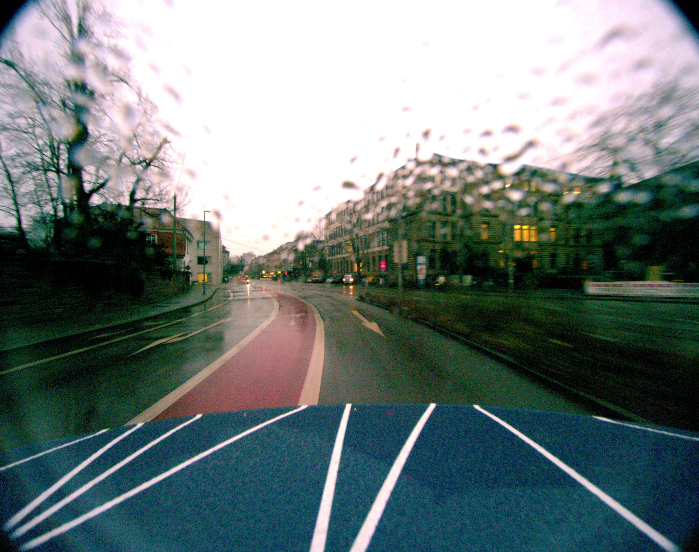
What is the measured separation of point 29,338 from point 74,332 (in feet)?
3.12

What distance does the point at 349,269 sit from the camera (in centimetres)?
6092

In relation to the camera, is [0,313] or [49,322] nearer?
[0,313]

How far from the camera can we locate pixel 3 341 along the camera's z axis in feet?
23.6

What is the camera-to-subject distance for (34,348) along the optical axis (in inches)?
261

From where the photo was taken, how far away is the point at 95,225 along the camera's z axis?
56.7ft

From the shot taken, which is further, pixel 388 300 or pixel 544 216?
pixel 544 216

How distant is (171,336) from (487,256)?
1433 inches

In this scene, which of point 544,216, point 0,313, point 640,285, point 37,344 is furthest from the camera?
point 544,216

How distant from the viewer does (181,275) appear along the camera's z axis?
86.1 feet

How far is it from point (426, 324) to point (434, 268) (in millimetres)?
33395

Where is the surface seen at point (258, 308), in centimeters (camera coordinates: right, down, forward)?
(-529, 192, 1450)

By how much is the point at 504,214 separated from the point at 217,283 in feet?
189

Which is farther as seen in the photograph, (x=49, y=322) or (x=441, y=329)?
(x=49, y=322)

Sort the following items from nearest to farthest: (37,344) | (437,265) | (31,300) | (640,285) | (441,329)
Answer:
1. (441,329)
2. (37,344)
3. (31,300)
4. (640,285)
5. (437,265)

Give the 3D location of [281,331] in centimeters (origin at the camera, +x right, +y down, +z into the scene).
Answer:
(-219, 181, 808)

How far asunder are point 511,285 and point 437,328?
26.5 m

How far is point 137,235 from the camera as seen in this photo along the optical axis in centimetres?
2189

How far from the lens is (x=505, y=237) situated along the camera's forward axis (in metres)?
42.5

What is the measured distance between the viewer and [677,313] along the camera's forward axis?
1671 cm

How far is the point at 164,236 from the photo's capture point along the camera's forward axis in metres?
31.8

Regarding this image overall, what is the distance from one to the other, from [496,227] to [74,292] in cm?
4784

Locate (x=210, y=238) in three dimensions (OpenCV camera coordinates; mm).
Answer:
(-29920, -8087, 53788)
